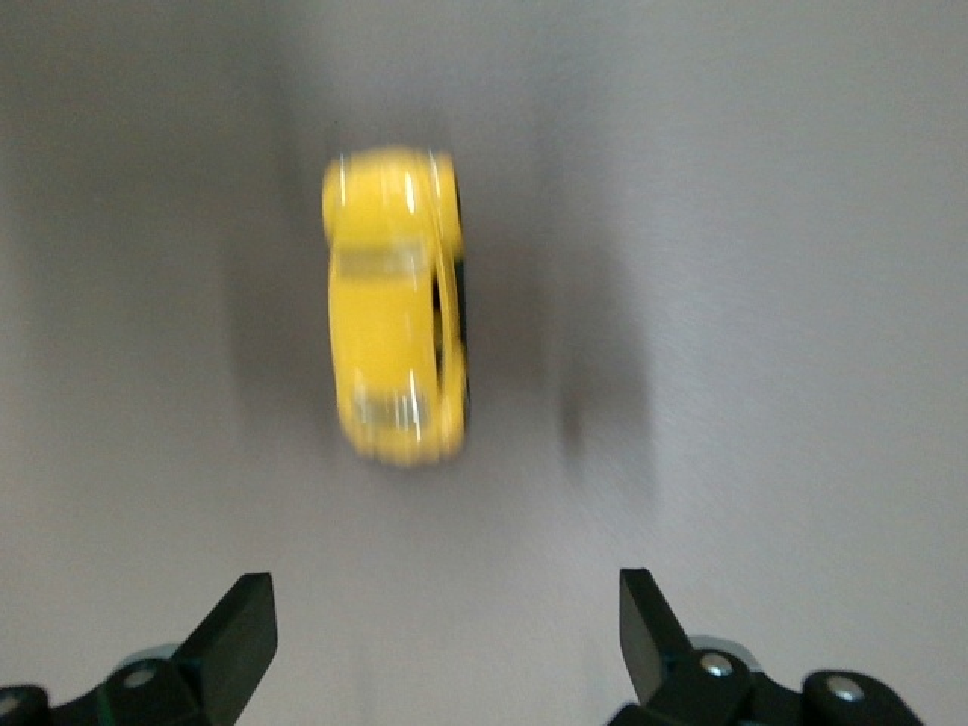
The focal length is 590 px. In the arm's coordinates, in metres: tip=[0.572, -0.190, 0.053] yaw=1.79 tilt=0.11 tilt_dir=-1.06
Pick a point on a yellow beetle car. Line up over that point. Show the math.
Yellow beetle car: pixel (395, 304)
Going straight down, the gripper lands at: (472, 504)
Gap right in the image ≈ -0.017 m
Gap up in the image ≈ 0.076 m
Image right, in the arm's axes = (cos(yaw), sin(yaw)) = (cos(1.79), sin(1.79)) = (-0.217, 0.976)
Image up, in the arm's axes = (-sin(yaw), cos(yaw)) = (-0.976, -0.217)
Move = gap right × image right + gap up × image up = -0.017 × (-0.217, 0.976) + 0.076 × (-0.976, -0.217) = (-0.070, -0.033) m
Goal = tip + move = (0.572, -0.190) + (-0.070, -0.033) = (0.502, -0.223) m
Length of the move = √((-0.070)² + (-0.033)²) = 0.077 m
Lined up before moving (within 0.02 m)? 0.077 ≥ 0.02, so no
